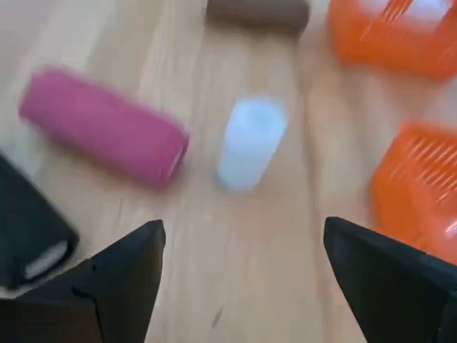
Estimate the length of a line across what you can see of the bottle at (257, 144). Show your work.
Actual span ≈ 3.3 cm
Endpoints: (224, 134), (276, 151)
Apparent span = √((276 - 224)² + (151 - 134)²) = 55 px
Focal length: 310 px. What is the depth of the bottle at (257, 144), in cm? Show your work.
Distance from the camera = focal length × actual span / apparent span = 310 × 3.3 / 55 = 18.6 cm
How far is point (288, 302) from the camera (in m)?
0.187
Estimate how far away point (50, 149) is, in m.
0.214
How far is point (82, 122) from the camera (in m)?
0.192
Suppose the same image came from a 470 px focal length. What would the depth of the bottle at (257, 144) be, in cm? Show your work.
Distance from the camera = focal length × actual span / apparent span = 470 × 3.3 / 55 = 28.2 cm
